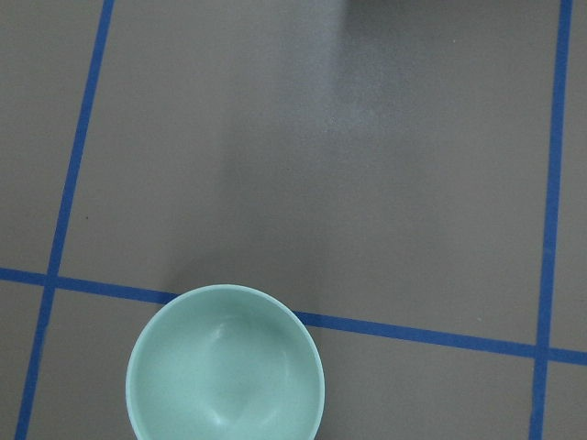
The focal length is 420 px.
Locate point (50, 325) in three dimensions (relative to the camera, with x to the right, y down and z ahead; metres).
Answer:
(-0.189, 0.084, 0.329)

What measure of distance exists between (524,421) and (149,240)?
0.314 m

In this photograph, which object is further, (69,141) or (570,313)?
(69,141)

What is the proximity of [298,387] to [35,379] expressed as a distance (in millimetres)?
204

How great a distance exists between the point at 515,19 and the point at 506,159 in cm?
11.8

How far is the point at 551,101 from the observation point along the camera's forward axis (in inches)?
13.18

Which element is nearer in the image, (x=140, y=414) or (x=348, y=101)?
(x=140, y=414)

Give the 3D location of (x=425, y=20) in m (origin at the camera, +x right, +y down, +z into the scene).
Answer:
(0.107, -0.162, 0.345)

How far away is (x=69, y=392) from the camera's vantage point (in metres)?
0.323

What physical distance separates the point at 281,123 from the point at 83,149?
0.531 ft

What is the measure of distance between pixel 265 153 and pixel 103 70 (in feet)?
0.501

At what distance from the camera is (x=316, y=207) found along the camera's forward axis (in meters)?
0.332

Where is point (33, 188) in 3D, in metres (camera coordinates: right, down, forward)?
(-0.209, -0.024, 0.340)

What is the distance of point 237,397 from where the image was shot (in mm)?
314

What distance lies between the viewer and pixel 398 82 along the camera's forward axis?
0.340 metres

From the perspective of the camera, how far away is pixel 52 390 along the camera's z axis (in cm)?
32.3

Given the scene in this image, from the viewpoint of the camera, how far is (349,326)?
1.058ft

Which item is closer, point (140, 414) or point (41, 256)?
point (140, 414)

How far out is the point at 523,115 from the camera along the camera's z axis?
334 millimetres

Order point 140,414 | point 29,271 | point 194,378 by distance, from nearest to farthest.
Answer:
point 140,414 < point 194,378 < point 29,271

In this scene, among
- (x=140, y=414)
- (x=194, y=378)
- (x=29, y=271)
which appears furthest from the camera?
(x=29, y=271)

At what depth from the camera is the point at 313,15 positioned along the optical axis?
34.8cm

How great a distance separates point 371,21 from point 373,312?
0.234 m
